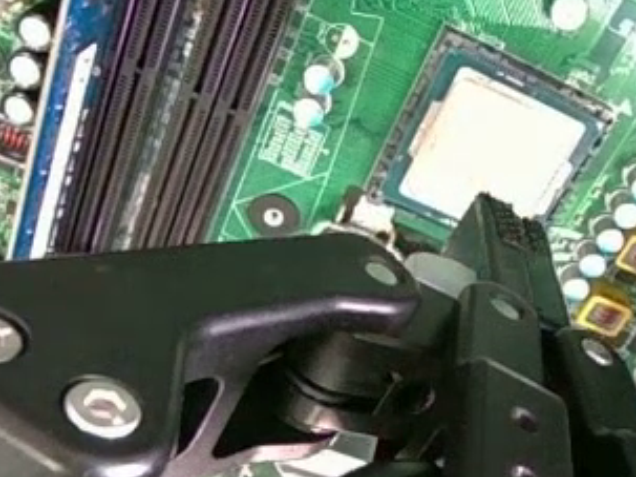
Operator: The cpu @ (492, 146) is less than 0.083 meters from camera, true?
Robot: No.
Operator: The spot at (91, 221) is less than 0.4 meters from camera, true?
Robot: Yes.
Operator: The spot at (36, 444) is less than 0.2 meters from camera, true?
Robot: Yes.
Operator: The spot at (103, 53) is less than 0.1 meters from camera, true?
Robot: No.
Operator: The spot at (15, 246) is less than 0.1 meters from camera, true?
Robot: No.
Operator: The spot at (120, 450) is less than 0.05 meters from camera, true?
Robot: No.
